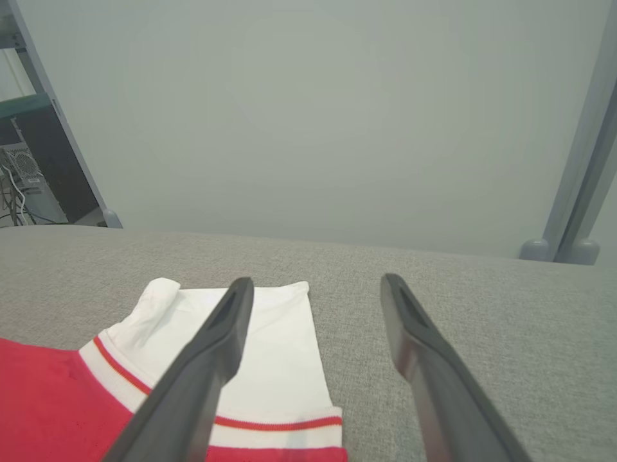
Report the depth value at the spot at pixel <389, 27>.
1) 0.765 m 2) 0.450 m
2
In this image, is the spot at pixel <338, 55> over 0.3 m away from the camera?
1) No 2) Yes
2
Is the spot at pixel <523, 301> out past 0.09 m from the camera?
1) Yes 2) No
1
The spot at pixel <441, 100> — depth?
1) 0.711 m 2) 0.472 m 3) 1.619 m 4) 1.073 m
2
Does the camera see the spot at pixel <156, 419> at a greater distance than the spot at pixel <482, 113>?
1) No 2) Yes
1
